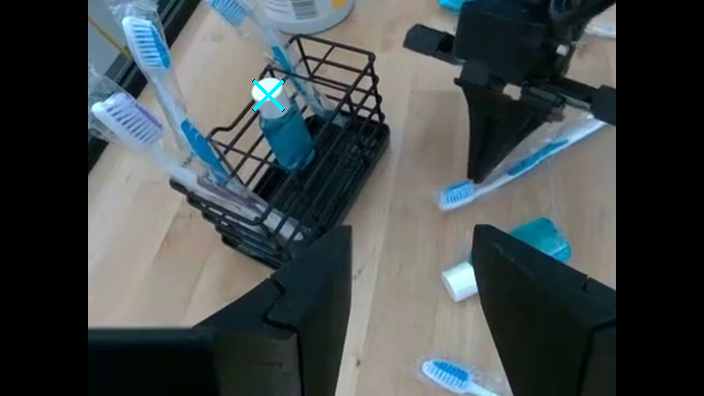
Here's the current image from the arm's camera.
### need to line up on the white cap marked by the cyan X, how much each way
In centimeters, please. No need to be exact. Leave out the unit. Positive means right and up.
[-8, 0]

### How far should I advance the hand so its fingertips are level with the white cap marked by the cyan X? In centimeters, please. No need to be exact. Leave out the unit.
20

